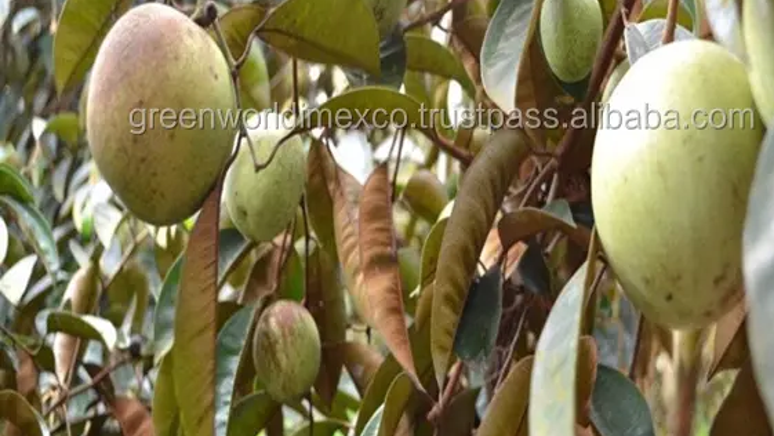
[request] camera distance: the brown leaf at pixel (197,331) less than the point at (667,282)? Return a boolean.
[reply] False
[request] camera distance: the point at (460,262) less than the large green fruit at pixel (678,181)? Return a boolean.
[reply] False
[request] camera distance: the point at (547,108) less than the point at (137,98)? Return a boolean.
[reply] False
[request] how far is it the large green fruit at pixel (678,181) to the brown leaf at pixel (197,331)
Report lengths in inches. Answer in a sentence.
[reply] They're about 10.7 in apart.
